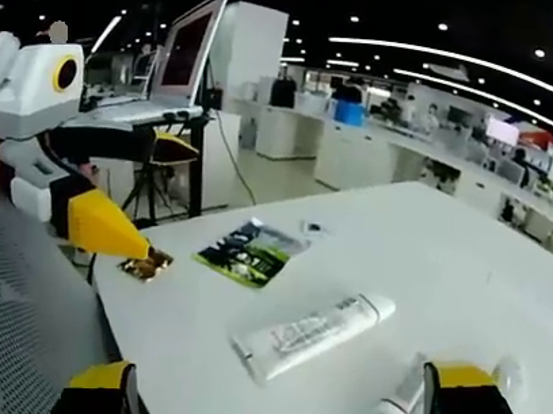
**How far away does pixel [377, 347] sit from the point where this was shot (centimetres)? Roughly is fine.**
28 cm.

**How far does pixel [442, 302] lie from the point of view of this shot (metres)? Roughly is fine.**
0.36 m.

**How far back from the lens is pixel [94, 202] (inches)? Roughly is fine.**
5 in.

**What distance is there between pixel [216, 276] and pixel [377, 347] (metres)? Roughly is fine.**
0.22 m.

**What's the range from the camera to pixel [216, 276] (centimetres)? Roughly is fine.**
36 cm.

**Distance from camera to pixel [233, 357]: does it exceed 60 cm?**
Nope.

